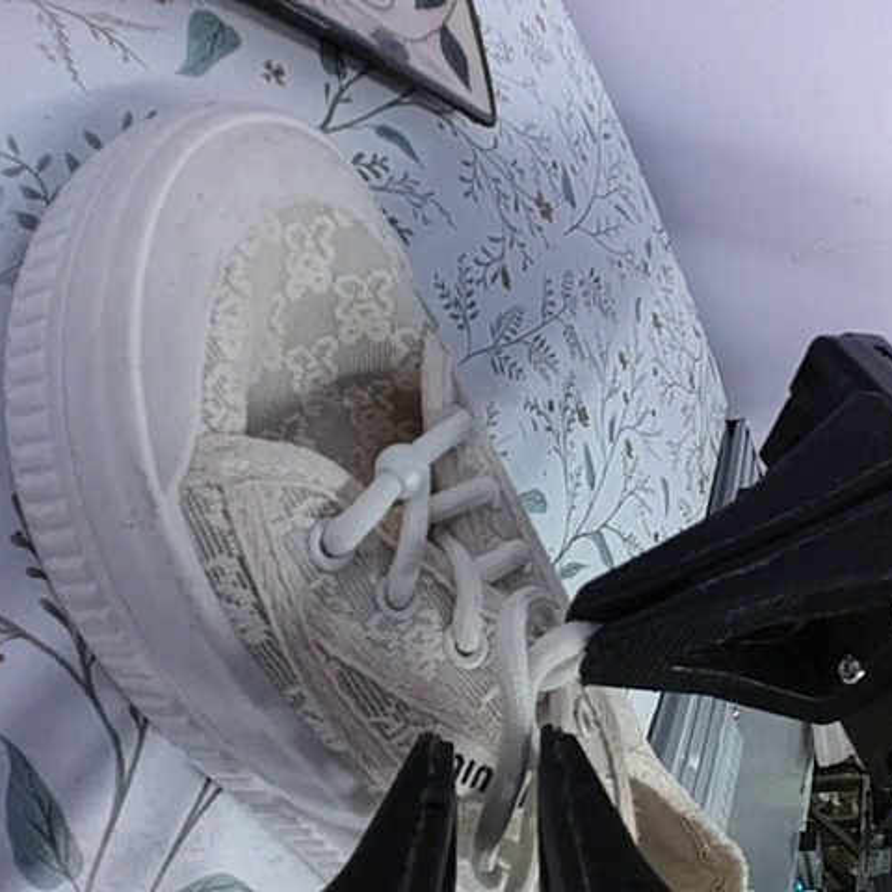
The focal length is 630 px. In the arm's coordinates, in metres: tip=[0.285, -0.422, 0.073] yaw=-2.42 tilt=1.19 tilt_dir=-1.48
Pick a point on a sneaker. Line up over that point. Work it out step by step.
Sneaker: at (288, 547)
Where the gripper would land: (498, 758)
Error right in the picture ≈ -0.028 m
Error up in the picture ≈ 0.033 m
Picture right, in the arm's axes = (cos(yaw), sin(yaw)) = (cos(-2.42), sin(-2.42)) = (-0.751, -0.661)
Picture up, in the arm's axes = (-sin(yaw), cos(yaw)) = (0.661, -0.751)
Move = error right * picture right + error up * picture up = -0.028 * (-0.751, -0.661) + 0.033 * (0.661, -0.751) = (0.043, -0.006) m
Target = tip + move = (0.285, -0.422) + (0.043, -0.006) = (0.328, -0.428) m
Distance to move = sqrt(0.043^2 + (-0.006)^2) = 0.043 m
Lined up to begin with (within 0.02 m)? 0.043 >= 0.02, so no
